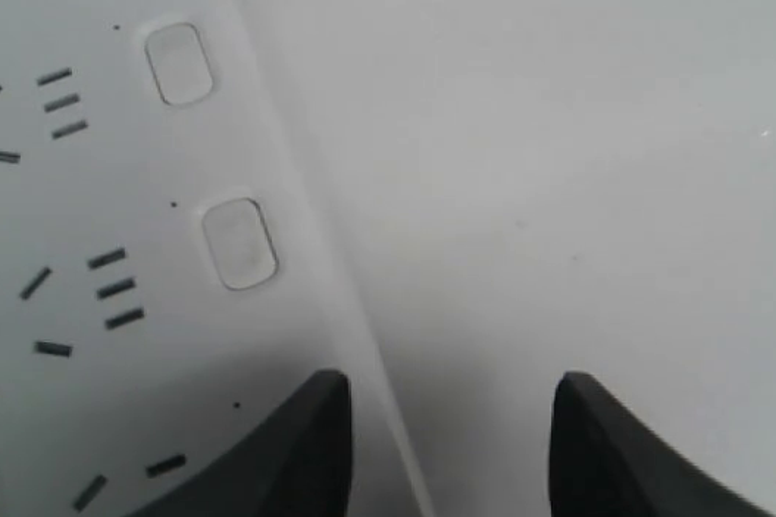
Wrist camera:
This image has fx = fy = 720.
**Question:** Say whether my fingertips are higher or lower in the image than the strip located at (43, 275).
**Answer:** Lower

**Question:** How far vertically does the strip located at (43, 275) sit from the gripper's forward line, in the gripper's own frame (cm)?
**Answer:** 2.3 cm up

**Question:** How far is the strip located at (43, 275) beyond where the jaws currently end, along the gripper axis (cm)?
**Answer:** Around 2.7 cm

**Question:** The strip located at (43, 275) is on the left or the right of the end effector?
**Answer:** Left

